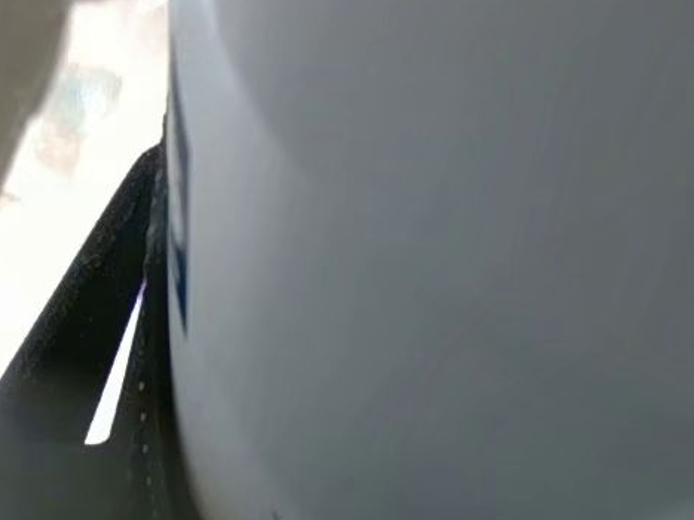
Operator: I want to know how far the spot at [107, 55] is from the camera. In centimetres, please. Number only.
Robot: 78.3
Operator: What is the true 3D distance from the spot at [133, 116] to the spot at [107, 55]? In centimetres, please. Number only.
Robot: 5.8
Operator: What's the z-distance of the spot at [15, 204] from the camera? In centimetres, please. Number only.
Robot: 74.3
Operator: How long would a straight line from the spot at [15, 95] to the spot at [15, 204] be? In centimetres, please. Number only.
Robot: 9.2
